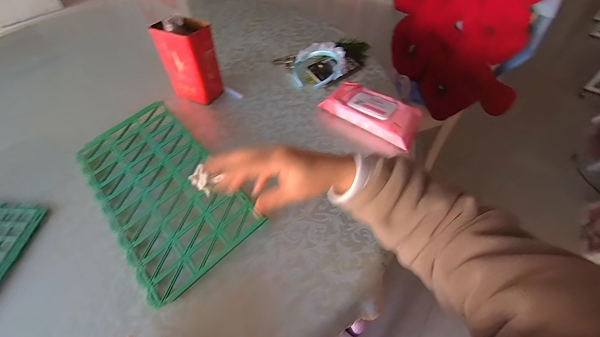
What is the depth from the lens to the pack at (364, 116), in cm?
59.4
